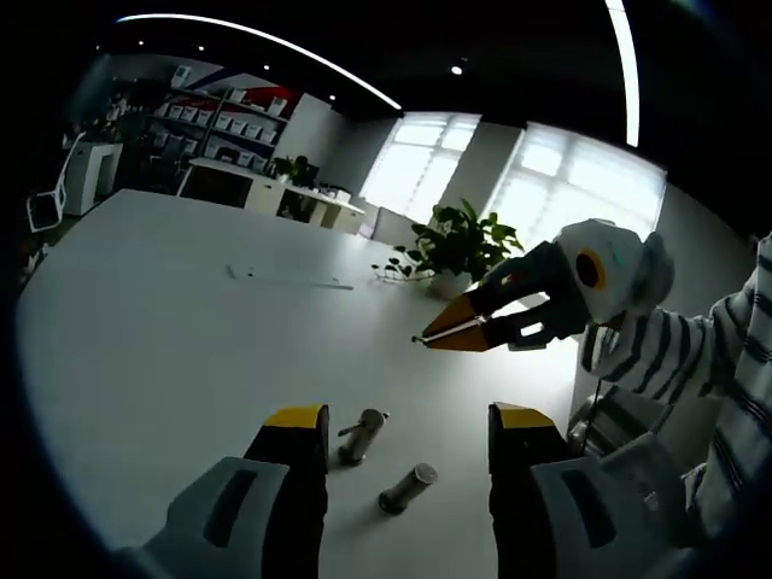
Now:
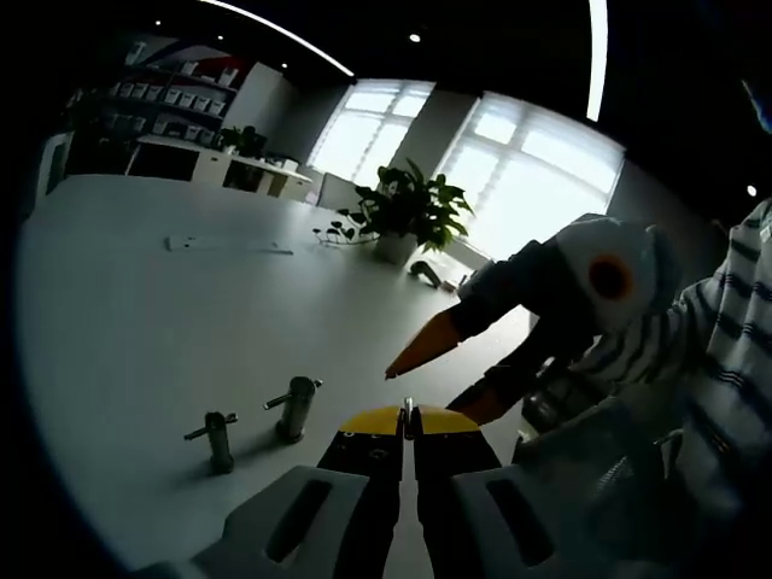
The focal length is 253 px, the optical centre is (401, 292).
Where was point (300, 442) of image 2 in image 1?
[361, 466]
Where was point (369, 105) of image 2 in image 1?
[418, 138]
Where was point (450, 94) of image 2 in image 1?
[496, 126]
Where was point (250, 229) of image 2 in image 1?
[310, 262]
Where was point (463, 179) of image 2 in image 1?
[513, 212]
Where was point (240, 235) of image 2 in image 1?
[301, 268]
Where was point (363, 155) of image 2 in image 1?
[415, 188]
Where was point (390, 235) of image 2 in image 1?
[445, 273]
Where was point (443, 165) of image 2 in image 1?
[493, 200]
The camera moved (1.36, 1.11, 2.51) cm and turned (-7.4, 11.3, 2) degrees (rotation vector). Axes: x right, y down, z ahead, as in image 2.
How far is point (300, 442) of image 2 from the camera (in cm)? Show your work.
Same point in image 1: (361, 466)
Lens distortion: too large to triangulate
Depth ≈ 18.0 cm
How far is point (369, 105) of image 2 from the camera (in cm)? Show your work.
Same point in image 1: (418, 138)
Lens distortion: too large to triangulate
Depth ≈ 313.1 cm
